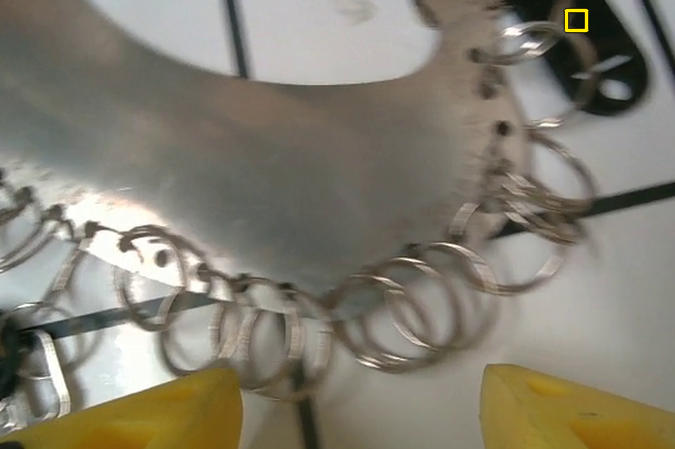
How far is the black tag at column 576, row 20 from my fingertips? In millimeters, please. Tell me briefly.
99 millimetres.

